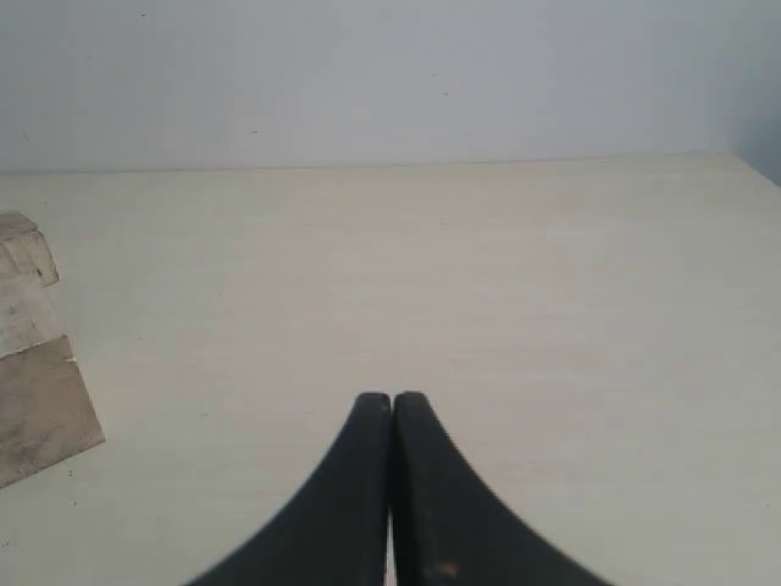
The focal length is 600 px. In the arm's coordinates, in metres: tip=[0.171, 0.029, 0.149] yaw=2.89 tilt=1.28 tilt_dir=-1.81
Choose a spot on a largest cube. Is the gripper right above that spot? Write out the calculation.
Largest cube: pixel (31, 368)
Spot straight below the gripper: below the picture
Gap right in the picture ≈ -0.179 m
Gap up in the picture ≈ 0.135 m
Picture right, in the arm's axes = (cos(yaw), sin(yaw)) = (cos(2.89), sin(2.89)) = (-0.969, 0.249)
Picture up, in the arm's axes = (-sin(yaw), cos(yaw)) = (-0.249, -0.969)
Move = gap right * picture right + gap up * picture up = -0.179 * (-0.969, 0.249) + 0.135 * (-0.249, -0.969) = (0.140, -0.175) m
Goal = tip + move = (0.171, 0.029) + (0.140, -0.175) = (0.311, -0.146) m
Length of the move = sqrt(0.140^2 + (-0.175)^2) = 0.224 m
Lined up (within 0.02 m)? 0.224 >= 0.02, so no
